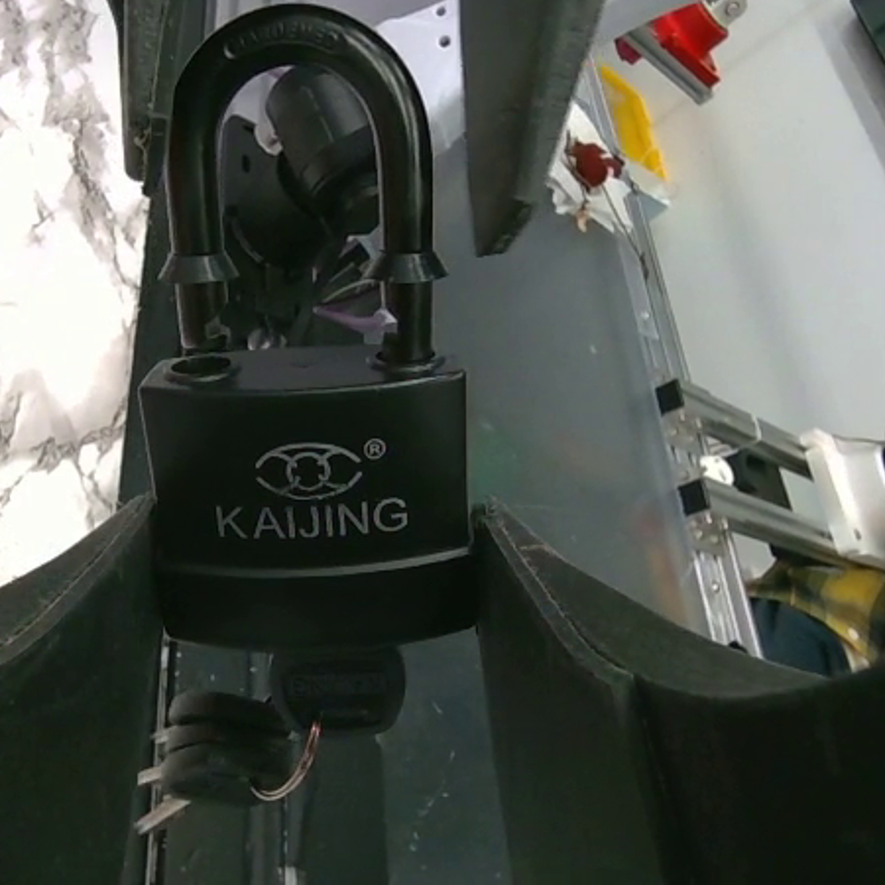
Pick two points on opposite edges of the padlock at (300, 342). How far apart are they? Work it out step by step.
True size ≈ 9.9 cm
Opposite edges: (284, 6), (315, 647)
Size in pixels = √((315 - 284)² + (647 - 6)²) = 642 px
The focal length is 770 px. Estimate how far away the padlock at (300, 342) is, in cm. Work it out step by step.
Distance from the camera = focal length · true size / size in pixels = 770 · 9.9 / 642 = 11.9 cm
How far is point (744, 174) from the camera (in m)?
2.375
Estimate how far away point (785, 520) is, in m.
0.819
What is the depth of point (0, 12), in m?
0.466
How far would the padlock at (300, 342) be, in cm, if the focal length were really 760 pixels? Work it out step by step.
Distance from the camera = focal length · true size / size in pixels = 760 · 9.9 / 642 = 11.7 cm
